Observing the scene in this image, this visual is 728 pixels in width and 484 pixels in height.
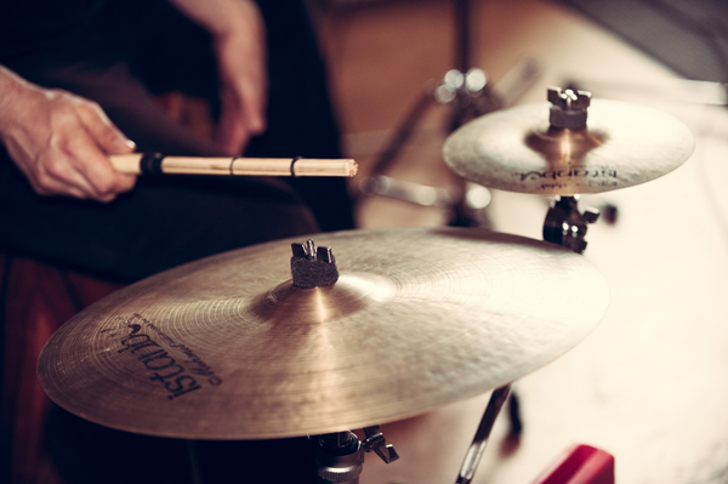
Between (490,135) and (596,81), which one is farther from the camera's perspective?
(596,81)

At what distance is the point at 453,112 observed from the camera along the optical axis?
2.10 meters

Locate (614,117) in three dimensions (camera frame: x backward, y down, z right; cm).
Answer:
(-82, -17, 34)

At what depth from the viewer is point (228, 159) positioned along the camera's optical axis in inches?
27.5

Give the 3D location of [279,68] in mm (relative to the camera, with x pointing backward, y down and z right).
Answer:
(-1433, -409, -199)

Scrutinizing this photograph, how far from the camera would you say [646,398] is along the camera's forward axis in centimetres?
119

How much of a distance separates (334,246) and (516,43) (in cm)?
321

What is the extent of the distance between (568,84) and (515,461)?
70.8 inches

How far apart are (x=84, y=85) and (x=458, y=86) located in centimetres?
123

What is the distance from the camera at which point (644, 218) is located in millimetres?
1831

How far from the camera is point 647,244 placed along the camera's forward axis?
172 cm

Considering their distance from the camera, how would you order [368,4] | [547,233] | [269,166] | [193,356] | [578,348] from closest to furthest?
1. [193,356]
2. [269,166]
3. [547,233]
4. [578,348]
5. [368,4]

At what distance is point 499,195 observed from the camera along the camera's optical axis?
6.87ft

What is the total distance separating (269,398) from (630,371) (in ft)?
3.40

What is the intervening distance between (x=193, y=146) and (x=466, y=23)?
1.18m

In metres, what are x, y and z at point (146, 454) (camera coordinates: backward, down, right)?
(-0.87, 0.30, -0.31)

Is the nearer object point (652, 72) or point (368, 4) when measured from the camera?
point (652, 72)

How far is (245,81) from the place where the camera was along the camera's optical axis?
1.28 metres

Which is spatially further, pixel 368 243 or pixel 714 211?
pixel 714 211

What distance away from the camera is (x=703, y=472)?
1024mm

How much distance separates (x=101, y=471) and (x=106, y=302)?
37 cm

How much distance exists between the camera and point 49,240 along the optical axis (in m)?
0.90

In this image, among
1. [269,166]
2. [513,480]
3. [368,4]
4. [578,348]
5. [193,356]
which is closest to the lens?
[193,356]
